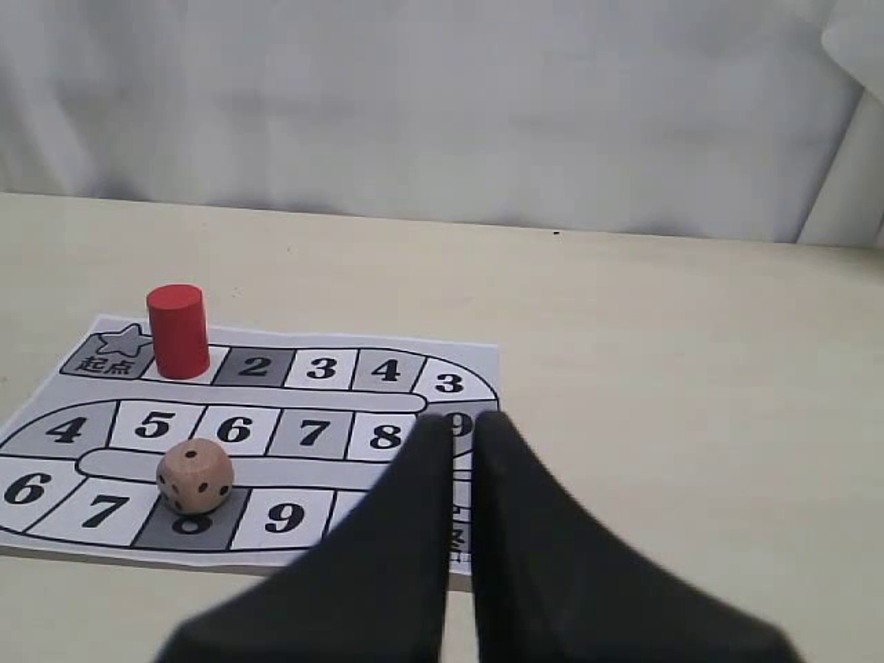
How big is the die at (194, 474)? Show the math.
Actual size ≈ 3.9 cm
Edge pixels: (176, 444), (214, 508)
Size in pixels = sqrt((214 - 176)^2 + (508 - 444)^2) = 74 px
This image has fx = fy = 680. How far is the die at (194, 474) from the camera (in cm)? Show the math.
Depth = focal length * actual size / size in pixels = 680 * 3.9 / 74 = 35.8 cm
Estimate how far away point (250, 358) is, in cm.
48.2
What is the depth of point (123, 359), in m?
0.47
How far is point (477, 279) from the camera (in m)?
0.61
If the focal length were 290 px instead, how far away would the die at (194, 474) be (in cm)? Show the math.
Depth = focal length * actual size / size in pixels = 290 * 3.9 / 74 = 15.3 cm
